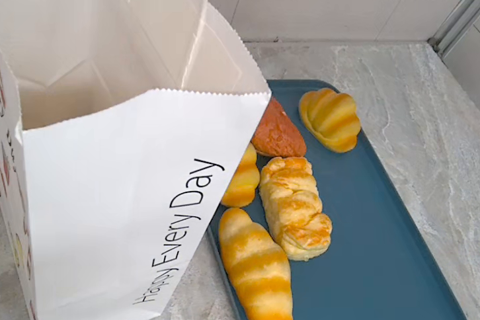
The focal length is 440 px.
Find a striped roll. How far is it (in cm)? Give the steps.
Position in the image: (256, 270)
Edge pixels: (231, 284), (288, 261)
Apparent size = √((288 - 231)² + (284 - 261)²) = 61 px
Physical size ≈ 6.1 cm
Depth = focal length × physical size / apparent size = 440 × 6.1 / 61 = 44.0 cm
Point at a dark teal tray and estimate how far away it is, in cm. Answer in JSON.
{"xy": [360, 302], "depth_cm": 48.9}
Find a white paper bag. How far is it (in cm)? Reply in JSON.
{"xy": [114, 163], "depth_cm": 19.5}
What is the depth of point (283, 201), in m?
0.479
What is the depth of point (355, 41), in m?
0.773
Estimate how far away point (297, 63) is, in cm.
69.2
